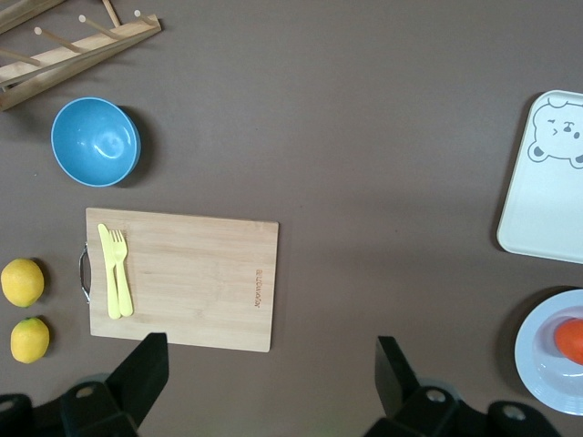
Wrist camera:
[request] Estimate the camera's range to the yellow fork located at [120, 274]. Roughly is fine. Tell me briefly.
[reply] Depth: 61cm.
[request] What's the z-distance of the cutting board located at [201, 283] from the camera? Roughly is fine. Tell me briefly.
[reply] It's 62cm away.
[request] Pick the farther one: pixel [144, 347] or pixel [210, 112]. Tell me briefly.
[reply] Looks like pixel [210, 112].
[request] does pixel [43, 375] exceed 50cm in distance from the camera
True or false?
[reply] true
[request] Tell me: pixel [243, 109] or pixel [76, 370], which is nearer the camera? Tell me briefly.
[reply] Pixel [243, 109] is closer.
